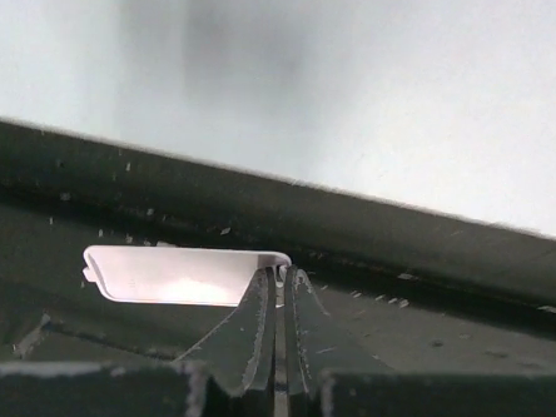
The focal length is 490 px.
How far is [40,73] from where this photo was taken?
20.1cm

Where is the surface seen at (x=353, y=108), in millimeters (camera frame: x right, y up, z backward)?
(28, 37, -182)

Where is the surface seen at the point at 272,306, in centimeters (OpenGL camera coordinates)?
(-0.1, -2.3, -11.2)

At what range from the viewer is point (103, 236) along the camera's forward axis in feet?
0.722

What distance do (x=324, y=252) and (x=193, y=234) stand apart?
2.34 inches

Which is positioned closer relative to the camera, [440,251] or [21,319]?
[440,251]

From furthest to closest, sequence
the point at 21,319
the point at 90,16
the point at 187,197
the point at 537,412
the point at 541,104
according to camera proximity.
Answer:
the point at 21,319, the point at 187,197, the point at 90,16, the point at 541,104, the point at 537,412

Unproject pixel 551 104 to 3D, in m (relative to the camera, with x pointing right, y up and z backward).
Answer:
(0.095, 0.036, -0.168)

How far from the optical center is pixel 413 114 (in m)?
0.178

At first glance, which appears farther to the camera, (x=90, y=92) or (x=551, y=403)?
(x=90, y=92)

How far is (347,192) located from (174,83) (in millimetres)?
79

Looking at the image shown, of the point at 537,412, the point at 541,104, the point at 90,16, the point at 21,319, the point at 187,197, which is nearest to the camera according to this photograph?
the point at 537,412

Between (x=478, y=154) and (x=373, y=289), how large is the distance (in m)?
0.070

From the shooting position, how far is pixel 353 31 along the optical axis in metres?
0.173

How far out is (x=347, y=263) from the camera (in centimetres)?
21.6

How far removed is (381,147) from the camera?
0.185m

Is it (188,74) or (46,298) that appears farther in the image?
(46,298)

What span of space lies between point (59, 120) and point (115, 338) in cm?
10.5

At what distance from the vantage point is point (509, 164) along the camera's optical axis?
6.99 inches

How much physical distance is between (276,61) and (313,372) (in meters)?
0.134

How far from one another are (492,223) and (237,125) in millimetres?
106

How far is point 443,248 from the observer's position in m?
0.206

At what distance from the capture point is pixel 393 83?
0.176m
